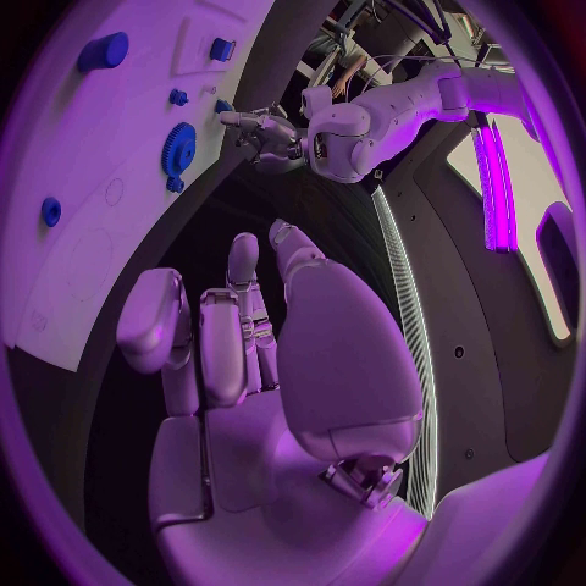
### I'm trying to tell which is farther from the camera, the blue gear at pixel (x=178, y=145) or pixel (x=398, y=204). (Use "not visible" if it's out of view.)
pixel (x=398, y=204)

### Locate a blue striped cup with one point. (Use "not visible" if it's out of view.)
not visible

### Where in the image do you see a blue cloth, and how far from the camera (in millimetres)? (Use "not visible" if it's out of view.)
not visible

